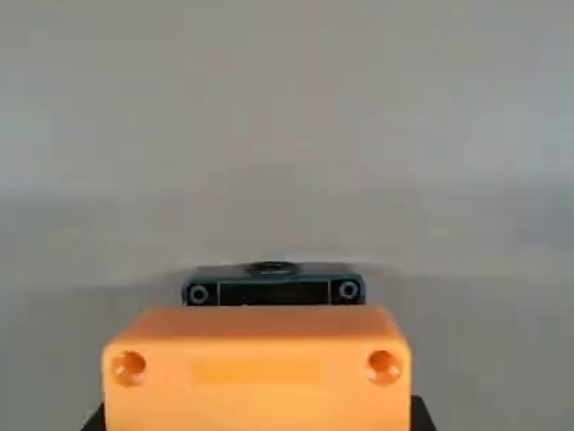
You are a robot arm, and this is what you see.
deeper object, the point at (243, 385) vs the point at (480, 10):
the point at (480, 10)
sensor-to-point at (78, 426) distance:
0.23 m
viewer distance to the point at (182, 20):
0.23 m
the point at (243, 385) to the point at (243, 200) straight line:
0.12 m
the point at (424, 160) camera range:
0.23 m
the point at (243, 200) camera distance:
0.23 m
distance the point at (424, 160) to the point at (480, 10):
0.07 m
